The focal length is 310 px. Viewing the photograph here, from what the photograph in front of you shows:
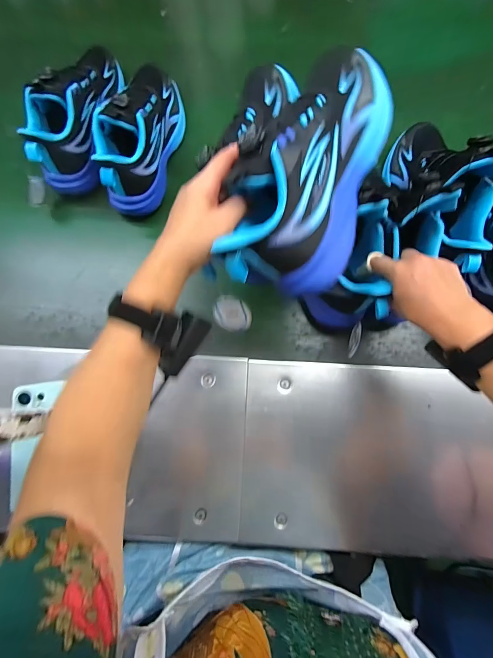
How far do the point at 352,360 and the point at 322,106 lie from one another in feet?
1.05

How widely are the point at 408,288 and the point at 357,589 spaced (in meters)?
0.38

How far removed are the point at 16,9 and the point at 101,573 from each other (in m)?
1.03

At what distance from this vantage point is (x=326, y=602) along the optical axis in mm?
252

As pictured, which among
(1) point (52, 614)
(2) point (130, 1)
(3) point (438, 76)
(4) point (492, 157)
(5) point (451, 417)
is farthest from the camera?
(2) point (130, 1)

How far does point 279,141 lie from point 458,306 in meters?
0.23

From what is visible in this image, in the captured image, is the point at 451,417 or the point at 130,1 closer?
the point at 451,417

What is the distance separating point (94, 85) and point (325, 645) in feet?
2.30

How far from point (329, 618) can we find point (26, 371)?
0.47 metres

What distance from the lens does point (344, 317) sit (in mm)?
446

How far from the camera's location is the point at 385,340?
0.47 m

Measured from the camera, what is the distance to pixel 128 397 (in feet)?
0.86

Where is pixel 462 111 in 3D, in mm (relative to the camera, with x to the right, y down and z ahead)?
(367, -370, 532)

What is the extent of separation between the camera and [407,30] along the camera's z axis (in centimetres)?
59.2

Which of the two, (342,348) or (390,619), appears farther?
(342,348)

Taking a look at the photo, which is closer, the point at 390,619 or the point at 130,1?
the point at 390,619

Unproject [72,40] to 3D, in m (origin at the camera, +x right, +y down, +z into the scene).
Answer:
(-0.417, -0.689, 0.746)

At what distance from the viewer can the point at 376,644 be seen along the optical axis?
0.654ft

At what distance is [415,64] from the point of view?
1.921 ft

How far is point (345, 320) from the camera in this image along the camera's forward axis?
447mm

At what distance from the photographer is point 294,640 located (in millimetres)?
196

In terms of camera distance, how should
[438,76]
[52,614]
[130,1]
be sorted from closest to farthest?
[52,614] → [438,76] → [130,1]

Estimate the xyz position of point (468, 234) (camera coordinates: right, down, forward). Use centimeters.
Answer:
(30.1, -12.8, 42.2)
